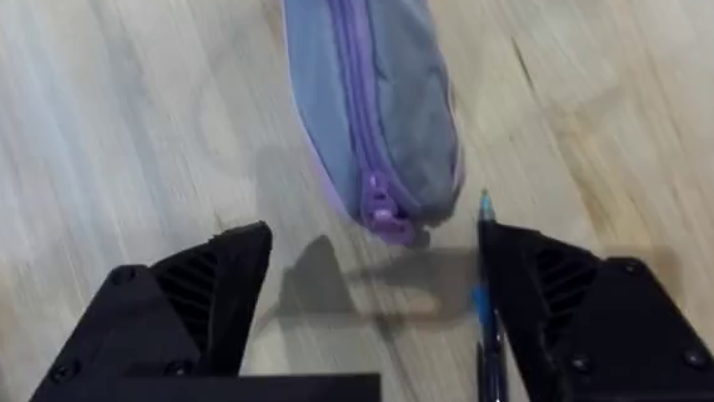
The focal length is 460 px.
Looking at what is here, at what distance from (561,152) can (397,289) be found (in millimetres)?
125

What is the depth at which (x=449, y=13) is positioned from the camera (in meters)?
0.279

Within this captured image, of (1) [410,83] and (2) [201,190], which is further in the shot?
(2) [201,190]

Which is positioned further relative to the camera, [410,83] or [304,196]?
[304,196]

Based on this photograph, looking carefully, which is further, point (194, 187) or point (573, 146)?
point (194, 187)

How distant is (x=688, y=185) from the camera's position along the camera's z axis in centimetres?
24.9

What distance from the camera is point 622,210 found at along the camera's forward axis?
0.255m

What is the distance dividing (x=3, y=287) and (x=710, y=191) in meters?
0.452

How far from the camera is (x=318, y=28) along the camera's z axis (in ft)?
0.659

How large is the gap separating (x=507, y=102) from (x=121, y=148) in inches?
9.94

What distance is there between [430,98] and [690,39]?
0.165 m

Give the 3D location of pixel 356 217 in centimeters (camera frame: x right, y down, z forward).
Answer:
(0.0, 0.8, 21.9)

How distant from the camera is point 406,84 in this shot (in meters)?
0.201

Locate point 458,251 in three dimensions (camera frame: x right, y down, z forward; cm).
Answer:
(6.0, 3.0, 27.0)

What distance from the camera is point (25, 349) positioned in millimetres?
322

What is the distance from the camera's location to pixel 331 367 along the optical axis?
0.923 feet

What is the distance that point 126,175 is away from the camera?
314 millimetres
